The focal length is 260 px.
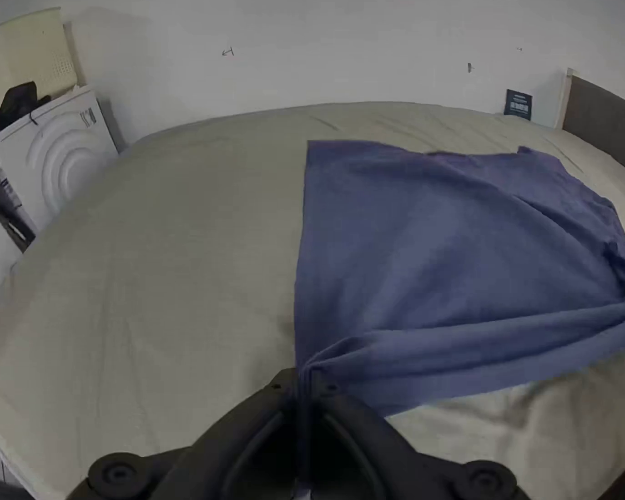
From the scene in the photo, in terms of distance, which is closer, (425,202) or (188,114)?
(425,202)

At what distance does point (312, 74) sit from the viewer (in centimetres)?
86.4

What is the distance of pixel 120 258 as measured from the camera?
0.311 metres

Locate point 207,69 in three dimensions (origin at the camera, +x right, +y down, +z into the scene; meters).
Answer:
(-0.414, -0.734, 0.822)

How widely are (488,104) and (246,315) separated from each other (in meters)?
1.305

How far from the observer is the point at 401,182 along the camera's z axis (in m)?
0.294

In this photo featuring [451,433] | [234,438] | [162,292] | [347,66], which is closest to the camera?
[234,438]

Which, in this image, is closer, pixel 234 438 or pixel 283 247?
pixel 234 438

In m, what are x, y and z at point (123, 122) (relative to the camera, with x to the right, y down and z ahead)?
(-0.892, -0.624, 0.919)

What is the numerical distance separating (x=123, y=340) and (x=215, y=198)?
0.832 ft

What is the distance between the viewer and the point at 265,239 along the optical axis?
30.4cm

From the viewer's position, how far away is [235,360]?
0.198 metres

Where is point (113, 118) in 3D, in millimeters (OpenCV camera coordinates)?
(-948, -650, 896)

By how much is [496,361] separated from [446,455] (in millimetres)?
84

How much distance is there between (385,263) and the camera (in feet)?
0.732

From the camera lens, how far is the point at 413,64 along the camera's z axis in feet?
2.666

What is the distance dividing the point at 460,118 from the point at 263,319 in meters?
0.849

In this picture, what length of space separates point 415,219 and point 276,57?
0.933m

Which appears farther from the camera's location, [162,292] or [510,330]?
[162,292]

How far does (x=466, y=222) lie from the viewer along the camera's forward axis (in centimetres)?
25.1

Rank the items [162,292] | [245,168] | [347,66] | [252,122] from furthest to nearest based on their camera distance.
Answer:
[347,66]
[252,122]
[245,168]
[162,292]

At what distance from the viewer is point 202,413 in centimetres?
16.4

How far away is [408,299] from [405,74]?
103.1 cm
